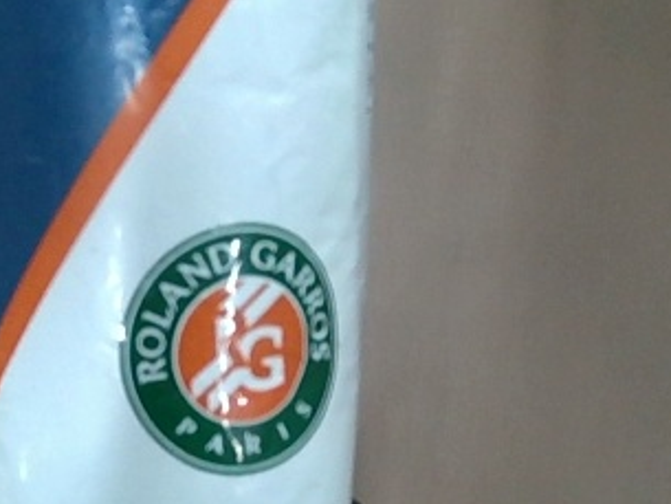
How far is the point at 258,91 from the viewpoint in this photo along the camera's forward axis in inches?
4.04

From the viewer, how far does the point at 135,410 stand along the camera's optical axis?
10.5 cm

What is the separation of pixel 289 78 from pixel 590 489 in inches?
10.74

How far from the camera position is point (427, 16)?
0.435m

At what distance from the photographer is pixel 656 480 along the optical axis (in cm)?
33.5

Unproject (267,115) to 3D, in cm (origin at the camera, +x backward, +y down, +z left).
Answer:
(-10.4, -1.7, 0.8)

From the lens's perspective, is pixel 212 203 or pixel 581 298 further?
pixel 581 298

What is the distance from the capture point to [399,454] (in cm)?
33.4

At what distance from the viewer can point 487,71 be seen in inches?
16.59

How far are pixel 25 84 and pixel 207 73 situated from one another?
22mm

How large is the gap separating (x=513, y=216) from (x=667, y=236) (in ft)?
0.214

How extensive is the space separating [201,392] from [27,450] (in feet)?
0.080

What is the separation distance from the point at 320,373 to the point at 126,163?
0.037 metres

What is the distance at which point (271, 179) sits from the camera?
105 mm

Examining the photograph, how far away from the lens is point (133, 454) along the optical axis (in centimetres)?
10.5

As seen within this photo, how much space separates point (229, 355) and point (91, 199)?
26mm

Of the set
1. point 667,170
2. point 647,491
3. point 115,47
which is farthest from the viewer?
point 667,170

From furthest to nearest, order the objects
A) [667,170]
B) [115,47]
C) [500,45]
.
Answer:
1. [500,45]
2. [667,170]
3. [115,47]

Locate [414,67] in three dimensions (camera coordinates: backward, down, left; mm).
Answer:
(-419, -89, -37)

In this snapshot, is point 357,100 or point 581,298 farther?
point 581,298

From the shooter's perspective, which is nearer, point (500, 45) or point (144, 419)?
point (144, 419)

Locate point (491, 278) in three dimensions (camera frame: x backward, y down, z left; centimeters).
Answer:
(-37.1, 1.1, -6.5)

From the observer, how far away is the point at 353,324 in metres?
0.115
